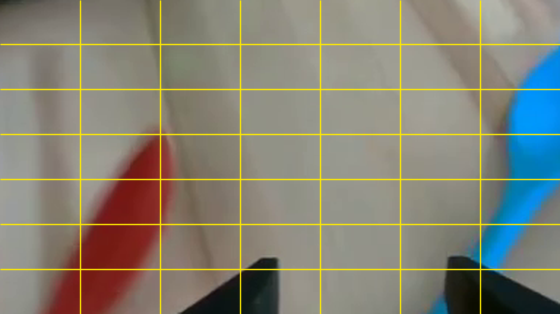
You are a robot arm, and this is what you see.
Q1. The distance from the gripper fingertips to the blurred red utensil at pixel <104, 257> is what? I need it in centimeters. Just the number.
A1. 12.5

